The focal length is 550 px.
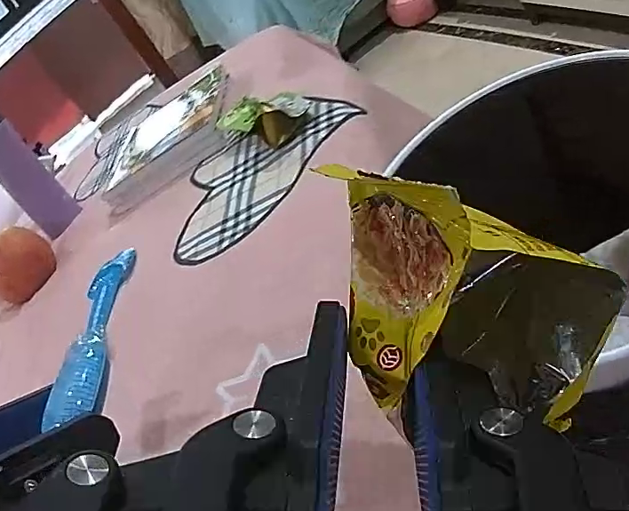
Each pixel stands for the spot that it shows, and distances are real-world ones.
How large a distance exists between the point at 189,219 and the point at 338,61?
0.707ft

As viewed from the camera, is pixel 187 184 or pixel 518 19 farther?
pixel 518 19

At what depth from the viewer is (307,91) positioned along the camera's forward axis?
1.561 ft

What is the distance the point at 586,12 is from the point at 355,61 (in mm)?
740

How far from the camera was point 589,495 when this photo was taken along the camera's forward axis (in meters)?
0.064

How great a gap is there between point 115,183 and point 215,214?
166 millimetres

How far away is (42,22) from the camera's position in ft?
9.362

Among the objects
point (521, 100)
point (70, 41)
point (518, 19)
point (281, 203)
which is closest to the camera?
point (521, 100)

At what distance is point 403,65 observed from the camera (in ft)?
4.612

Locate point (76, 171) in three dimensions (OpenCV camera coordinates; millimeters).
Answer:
(-339, -109, 724)

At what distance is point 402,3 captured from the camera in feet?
4.847

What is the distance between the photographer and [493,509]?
0.065 meters

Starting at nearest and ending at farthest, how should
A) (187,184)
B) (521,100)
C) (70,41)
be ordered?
(521,100) → (187,184) → (70,41)

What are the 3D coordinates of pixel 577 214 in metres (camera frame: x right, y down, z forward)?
(0.150, -0.020, 0.290)

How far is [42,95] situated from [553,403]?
137.59 inches

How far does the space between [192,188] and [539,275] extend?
384 millimetres

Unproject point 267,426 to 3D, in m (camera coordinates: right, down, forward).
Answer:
(-0.007, 0.025, 0.079)

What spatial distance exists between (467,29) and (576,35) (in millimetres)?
357

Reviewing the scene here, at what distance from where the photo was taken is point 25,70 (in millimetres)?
2884

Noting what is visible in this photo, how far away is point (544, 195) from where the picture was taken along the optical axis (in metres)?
0.289

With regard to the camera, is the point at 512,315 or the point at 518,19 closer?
the point at 512,315

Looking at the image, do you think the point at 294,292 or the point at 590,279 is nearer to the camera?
the point at 590,279

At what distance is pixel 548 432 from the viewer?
72mm
